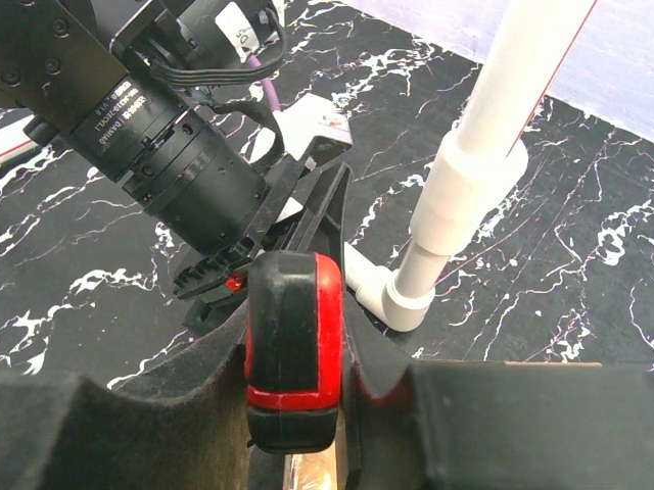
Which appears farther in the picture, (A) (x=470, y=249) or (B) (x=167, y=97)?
(A) (x=470, y=249)

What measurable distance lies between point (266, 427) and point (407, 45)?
575mm

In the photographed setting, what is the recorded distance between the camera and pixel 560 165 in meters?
0.46

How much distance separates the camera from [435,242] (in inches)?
9.12

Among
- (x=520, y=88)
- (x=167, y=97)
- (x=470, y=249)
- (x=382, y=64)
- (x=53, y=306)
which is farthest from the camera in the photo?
(x=382, y=64)

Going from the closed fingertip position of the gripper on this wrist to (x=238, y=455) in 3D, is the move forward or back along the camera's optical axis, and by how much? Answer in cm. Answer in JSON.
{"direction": "back", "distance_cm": 4.9}

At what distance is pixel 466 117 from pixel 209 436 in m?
0.16

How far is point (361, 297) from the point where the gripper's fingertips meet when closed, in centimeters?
18.5

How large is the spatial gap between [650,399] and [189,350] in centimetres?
8.1

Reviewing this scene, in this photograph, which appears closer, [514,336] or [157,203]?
[157,203]

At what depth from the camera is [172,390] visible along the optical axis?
68mm

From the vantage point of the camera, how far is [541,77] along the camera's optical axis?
0.507 ft

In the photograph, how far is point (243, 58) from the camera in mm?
222

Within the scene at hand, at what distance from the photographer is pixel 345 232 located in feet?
1.28

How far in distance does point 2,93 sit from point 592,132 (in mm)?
535

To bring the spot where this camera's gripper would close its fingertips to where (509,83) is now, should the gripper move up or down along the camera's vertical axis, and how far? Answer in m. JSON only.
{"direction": "up", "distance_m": 0.077}

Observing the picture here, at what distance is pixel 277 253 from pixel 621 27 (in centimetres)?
52.4

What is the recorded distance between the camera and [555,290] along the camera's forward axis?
1.200 feet

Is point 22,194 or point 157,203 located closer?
point 157,203

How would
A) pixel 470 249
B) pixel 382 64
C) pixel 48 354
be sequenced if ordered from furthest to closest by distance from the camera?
pixel 382 64 → pixel 470 249 → pixel 48 354

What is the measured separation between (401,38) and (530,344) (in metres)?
0.43

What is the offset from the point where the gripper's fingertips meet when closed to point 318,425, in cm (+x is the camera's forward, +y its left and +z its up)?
(-5.5, -0.7, -2.0)

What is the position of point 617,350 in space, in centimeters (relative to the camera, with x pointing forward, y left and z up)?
(33.7, -22.3, -8.1)

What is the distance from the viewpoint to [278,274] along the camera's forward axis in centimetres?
9.2

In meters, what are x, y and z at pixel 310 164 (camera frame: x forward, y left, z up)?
(0.260, 0.010, 0.047)

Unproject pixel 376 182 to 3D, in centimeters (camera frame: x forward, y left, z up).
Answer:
(42.5, -4.7, 6.0)

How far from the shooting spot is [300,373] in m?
0.09
